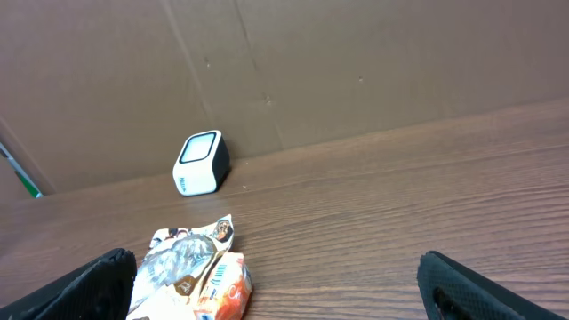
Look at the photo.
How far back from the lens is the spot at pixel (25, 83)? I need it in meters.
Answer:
0.719 meters, roughly.
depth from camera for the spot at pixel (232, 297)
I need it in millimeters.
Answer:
Estimated at 283 millimeters.
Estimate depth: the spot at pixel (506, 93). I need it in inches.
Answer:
Roughly 20.8 inches.
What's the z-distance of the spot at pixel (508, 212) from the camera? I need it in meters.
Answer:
Roughly 0.321 meters.
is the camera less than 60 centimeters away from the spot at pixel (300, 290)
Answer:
yes
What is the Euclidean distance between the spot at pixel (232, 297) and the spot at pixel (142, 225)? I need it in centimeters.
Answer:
I'd say 33.1 centimeters.
